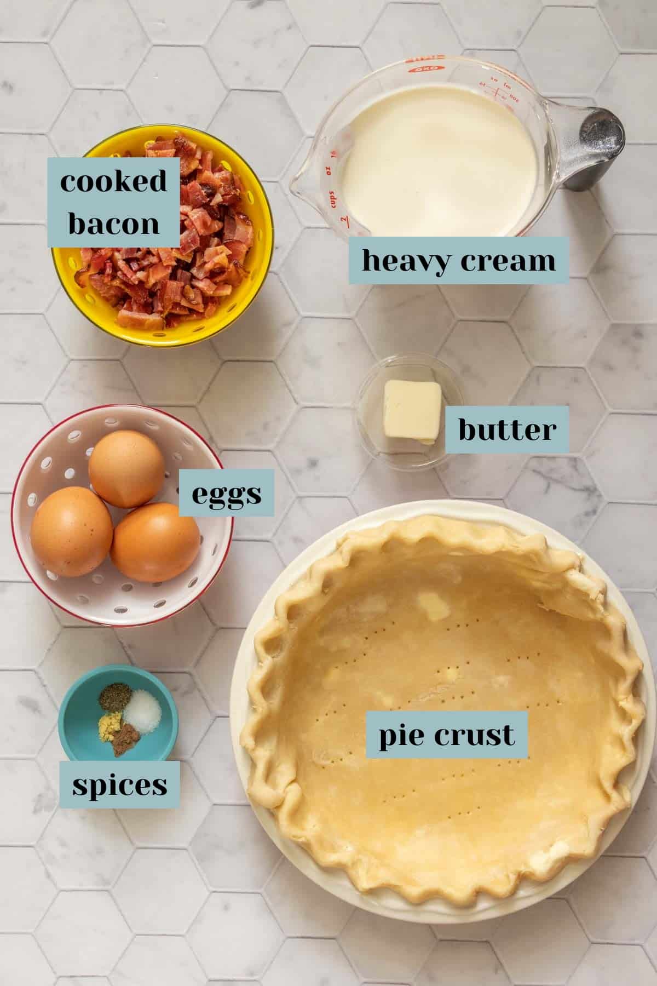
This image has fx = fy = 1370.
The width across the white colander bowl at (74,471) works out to 13.7 centimetres.
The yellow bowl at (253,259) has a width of 13.2 centimetres.
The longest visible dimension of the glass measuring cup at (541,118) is 18.5 centimetres.
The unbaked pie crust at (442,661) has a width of 24.6 centimetres.
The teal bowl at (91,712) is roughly 7.6 centimetres across.
